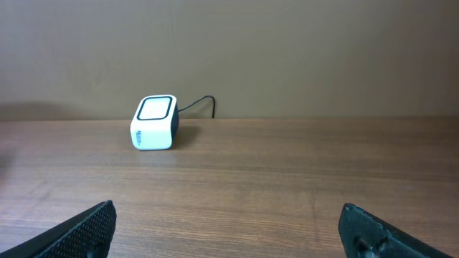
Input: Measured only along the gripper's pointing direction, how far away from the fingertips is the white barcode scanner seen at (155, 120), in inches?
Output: 15.0 in
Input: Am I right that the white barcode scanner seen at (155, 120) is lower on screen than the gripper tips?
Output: no
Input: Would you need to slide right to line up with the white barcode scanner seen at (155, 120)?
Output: no
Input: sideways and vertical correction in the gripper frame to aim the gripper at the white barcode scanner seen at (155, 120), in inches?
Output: 6.1 in left, 4.7 in down
